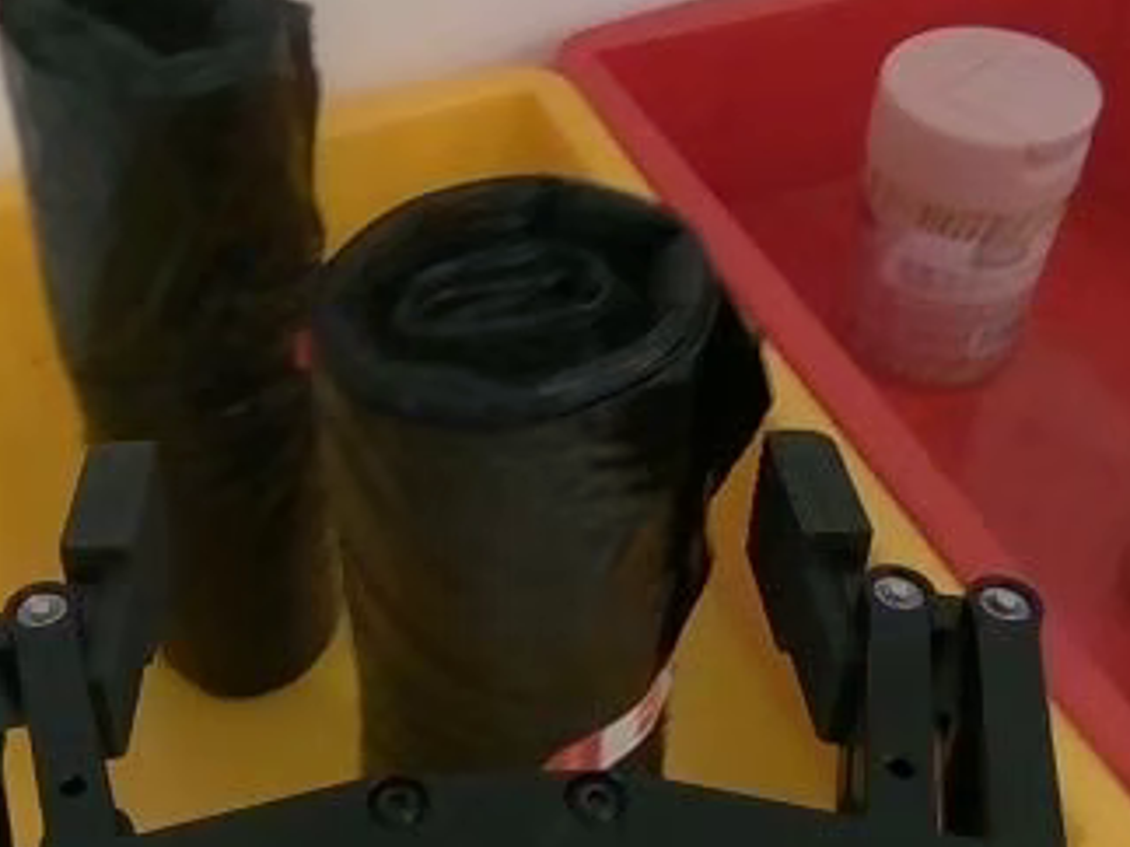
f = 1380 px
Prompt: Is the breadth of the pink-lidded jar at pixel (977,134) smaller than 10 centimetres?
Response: Yes.

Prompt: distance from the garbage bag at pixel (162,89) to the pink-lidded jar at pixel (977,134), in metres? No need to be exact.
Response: Estimated: 0.21 metres.

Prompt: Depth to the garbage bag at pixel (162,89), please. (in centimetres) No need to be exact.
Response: Roughly 20 centimetres from the viewpoint.

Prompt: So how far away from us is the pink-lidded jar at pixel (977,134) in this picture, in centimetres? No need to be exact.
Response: That's 32 centimetres.

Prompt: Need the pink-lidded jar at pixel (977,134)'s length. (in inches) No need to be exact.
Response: 4 inches, roughly.

